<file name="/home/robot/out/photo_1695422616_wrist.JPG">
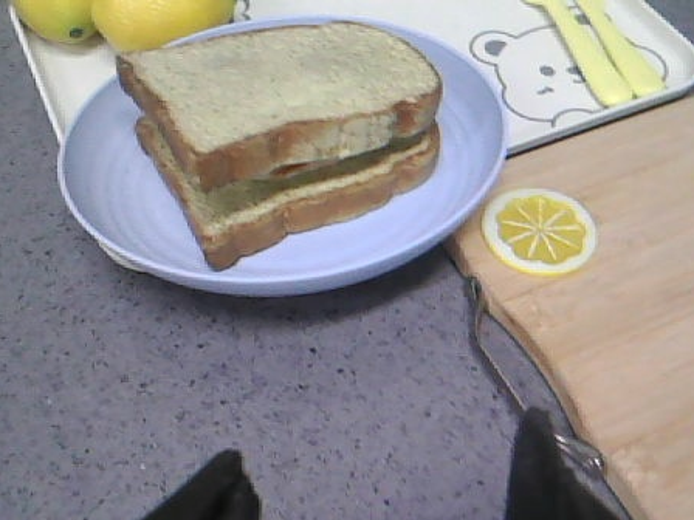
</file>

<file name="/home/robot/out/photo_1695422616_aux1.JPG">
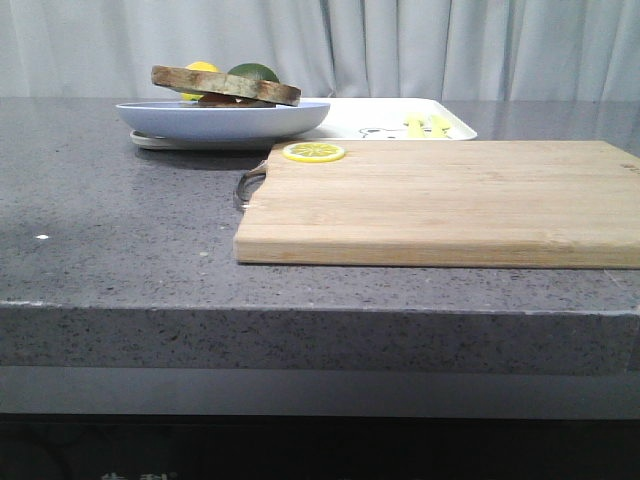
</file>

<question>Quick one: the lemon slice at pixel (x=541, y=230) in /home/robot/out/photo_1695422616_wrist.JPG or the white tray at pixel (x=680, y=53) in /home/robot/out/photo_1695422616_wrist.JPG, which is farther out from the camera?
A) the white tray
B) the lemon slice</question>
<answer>A</answer>
